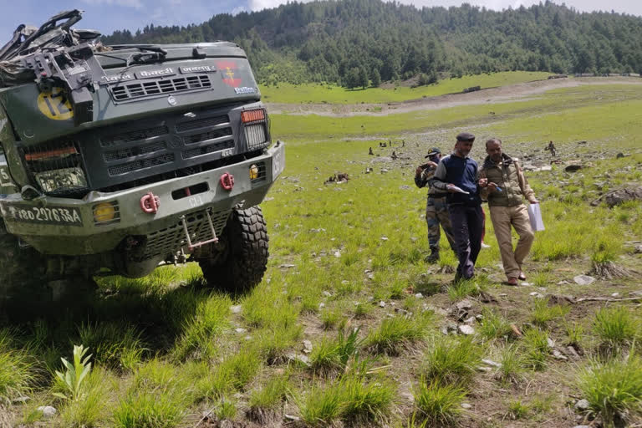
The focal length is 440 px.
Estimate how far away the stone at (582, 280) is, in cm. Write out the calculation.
Endpoints: (573, 280), (595, 280)
Physical size: about 29.3 cm
Apparent size = 595 - 573 = 22 px
Distance = focal length * physical size / apparent size = 440 * 29.3 / 22 = 586.0 cm
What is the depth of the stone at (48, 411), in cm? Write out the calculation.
Endpoints: (36, 410), (56, 410)
Physical size: about 14.8 cm
Apparent size = 56 - 36 = 20 px
Distance = focal length * physical size / apparent size = 440 * 14.8 / 20 = 325.6 cm
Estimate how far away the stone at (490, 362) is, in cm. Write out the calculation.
Endpoints: (482, 359), (500, 367)
Physical size: about 17.1 cm
Apparent size = sqrt((500 - 482)^2 + (367 - 359)^2) = 20 px
Distance = focal length * physical size / apparent size = 440 * 17.1 / 20 = 376.2 cm
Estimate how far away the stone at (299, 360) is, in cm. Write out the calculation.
Endpoints: (284, 355), (310, 362)
Physical size: about 24.9 cm
Apparent size = sqrt((310 - 284)^2 + (362 - 355)^2) = 27 px
Distance = focal length * physical size / apparent size = 440 * 24.9 / 27 = 405.8 cm
